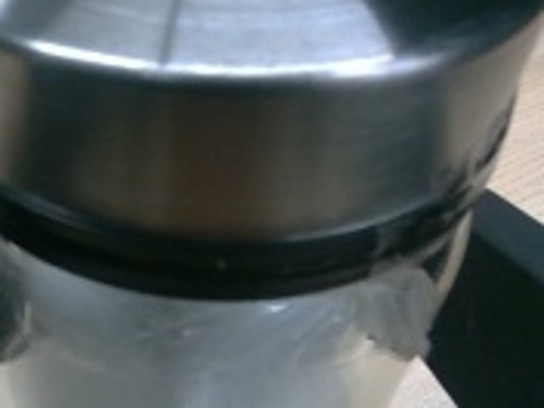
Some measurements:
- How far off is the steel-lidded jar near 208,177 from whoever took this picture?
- 1.9 inches
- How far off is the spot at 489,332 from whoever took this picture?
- 3.4 inches
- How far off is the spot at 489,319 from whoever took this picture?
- 3.4 inches
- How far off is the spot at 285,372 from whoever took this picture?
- 2.5 inches
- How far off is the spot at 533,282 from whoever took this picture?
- 3.1 inches
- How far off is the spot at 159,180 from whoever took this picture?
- 1.9 inches
